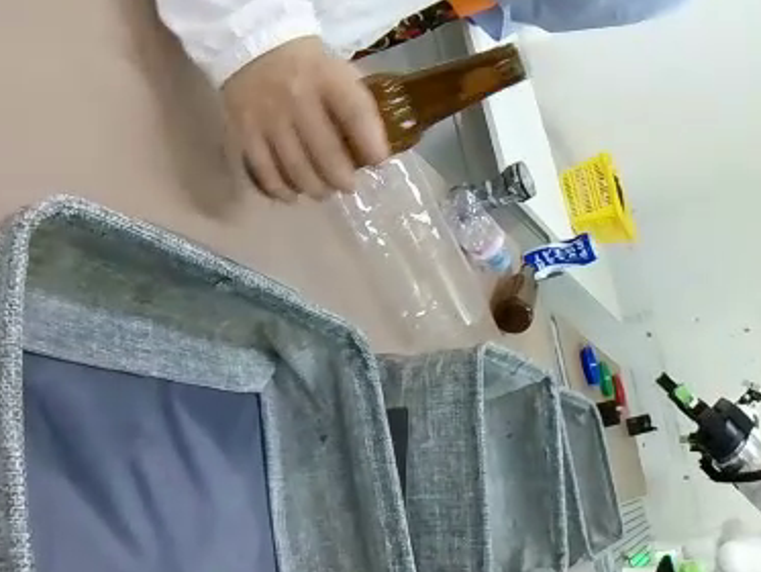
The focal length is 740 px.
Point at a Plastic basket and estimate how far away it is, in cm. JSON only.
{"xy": [590, 186], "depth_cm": 229.2}
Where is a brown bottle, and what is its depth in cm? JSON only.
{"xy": [400, 101], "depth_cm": 47.5}
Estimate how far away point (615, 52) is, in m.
2.347
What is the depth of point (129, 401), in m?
0.367
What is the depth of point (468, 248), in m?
0.957
